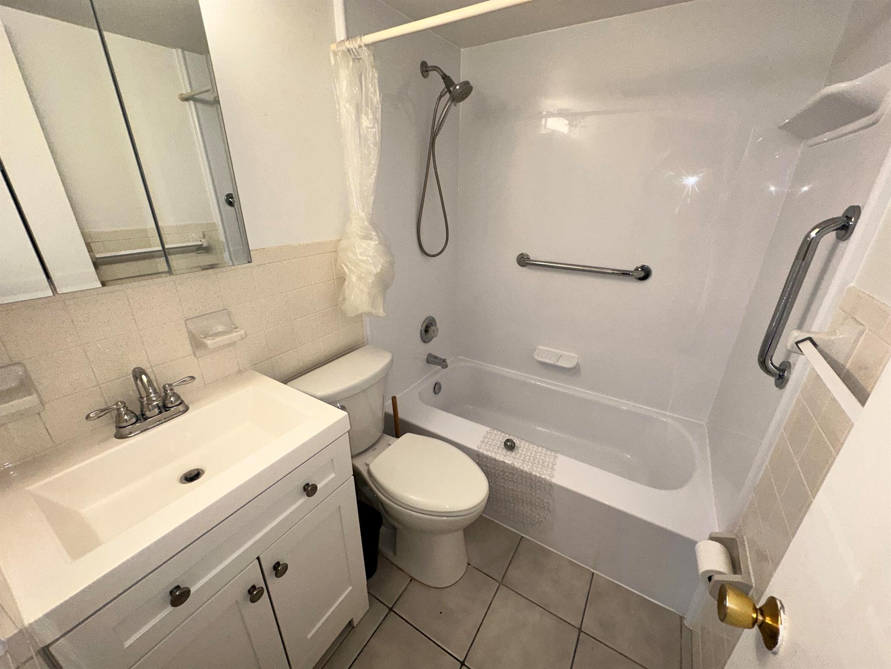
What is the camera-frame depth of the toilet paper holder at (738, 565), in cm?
97.7
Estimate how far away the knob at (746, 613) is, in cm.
48.7
